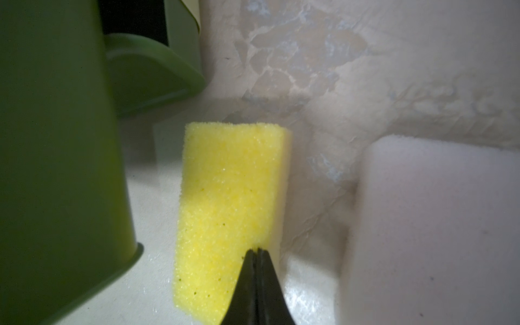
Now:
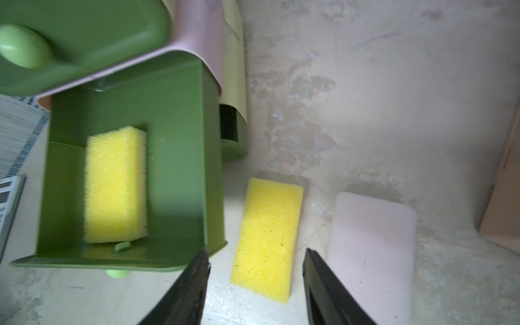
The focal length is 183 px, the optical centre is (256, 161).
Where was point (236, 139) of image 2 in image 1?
[163, 39]
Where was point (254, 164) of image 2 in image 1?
[219, 102]
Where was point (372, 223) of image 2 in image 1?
[455, 199]
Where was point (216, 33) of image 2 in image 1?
out of view
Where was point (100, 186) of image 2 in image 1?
out of view
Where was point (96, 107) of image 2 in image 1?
out of view
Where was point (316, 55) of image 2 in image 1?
out of view
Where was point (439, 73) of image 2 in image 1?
out of view
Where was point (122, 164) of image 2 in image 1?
out of view
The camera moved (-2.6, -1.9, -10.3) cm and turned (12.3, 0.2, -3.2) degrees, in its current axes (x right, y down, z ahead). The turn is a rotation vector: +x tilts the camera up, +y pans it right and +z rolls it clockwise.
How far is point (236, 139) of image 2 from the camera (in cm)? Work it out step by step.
Same point in image 1: (163, 39)
Lens distortion: small, but non-square pixels can throw off triangulation
Depth ≈ 21.9 cm
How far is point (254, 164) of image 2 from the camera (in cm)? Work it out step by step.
Same point in image 1: (219, 102)
Lens distortion: small
With the camera's turn undone = (219, 102) rotated by (-12.3, -0.2, 3.2) degrees = (222, 141)
Parallax in x = 222 − 254 = -32 px
Pixels from centre = 222 − 256 = -34 px
Depth = (focal length × move right − pixels from centre × move ahead) / parallax = (183 × (-2.6) − (-34) × (-10.3)) / (-32) = (-475.8 − 350.2) / (-32) = -826 / (-32) = 25.8 cm
